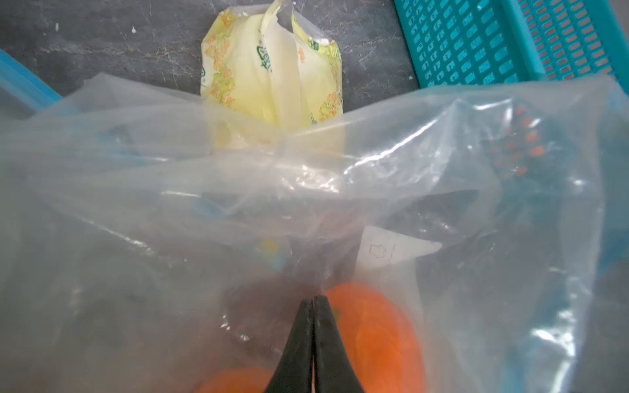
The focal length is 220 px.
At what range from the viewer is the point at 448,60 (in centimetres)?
20.6

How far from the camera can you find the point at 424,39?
0.229m

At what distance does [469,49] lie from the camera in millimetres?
186

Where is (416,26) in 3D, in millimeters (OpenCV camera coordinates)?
(112, -166, 240)

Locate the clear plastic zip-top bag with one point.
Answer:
(374, 169)

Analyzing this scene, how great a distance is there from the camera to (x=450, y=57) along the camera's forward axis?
204 mm

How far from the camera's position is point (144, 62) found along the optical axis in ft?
0.505

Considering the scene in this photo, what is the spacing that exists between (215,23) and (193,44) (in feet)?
0.109

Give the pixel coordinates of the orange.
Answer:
[371,333]

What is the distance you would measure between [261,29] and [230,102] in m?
0.049

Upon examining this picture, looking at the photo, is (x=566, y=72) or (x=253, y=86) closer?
(x=253, y=86)

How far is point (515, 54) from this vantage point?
0.156 metres

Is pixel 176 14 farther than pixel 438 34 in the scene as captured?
No

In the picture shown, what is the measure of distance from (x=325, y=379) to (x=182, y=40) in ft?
0.703

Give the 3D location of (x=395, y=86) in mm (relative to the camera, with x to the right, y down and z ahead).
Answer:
(90, -105, 242)

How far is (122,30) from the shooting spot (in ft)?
0.501

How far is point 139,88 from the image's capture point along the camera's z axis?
0.487 ft

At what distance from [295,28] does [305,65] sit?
0.027 m
